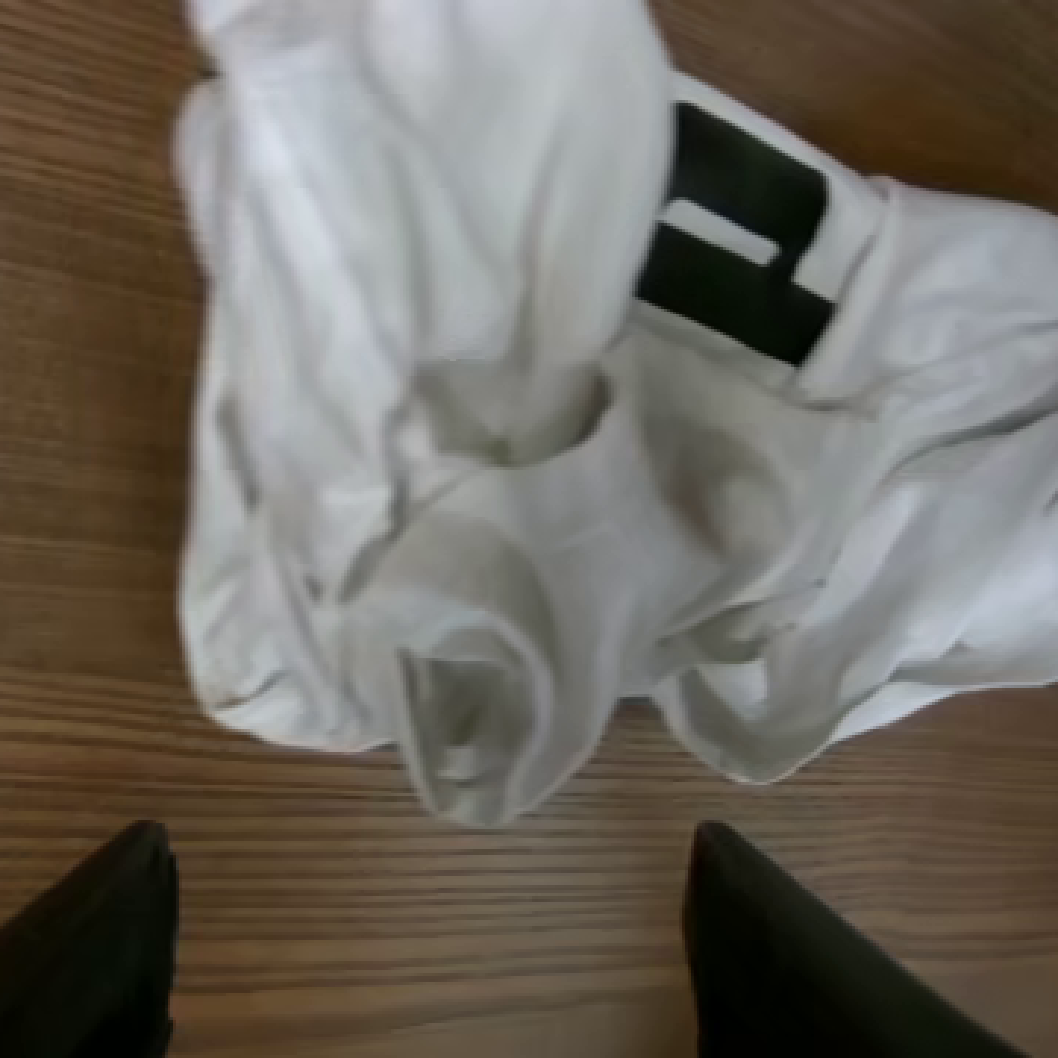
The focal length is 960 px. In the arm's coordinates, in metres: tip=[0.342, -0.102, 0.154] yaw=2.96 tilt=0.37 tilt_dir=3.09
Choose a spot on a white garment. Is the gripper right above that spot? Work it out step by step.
White garment: pixel (442, 606)
Spot straight below the gripper: (205, 429)
Gap right in the image: about 0.050 m
Gap up in the image: about -0.043 m
Image right, in the arm's axes = (cos(yaw), sin(yaw)) = (cos(2.96), sin(2.96)) = (-0.984, 0.181)
Image up, in the arm's axes = (-sin(yaw), cos(yaw)) = (-0.181, -0.984)
Move = gap right * image right + gap up * image up = 0.050 * (-0.984, 0.181) + (-0.043) * (-0.181, -0.984) = (-0.041, 0.051) m
Goal = tip + move = (0.342, -0.102) + (-0.041, 0.051) = (0.301, -0.051) m
Distance to move = sqrt((-0.041)^2 + 0.051^2) = 0.065 m
Lined up (within 0.02 m)? 0.065 >= 0.02, so no
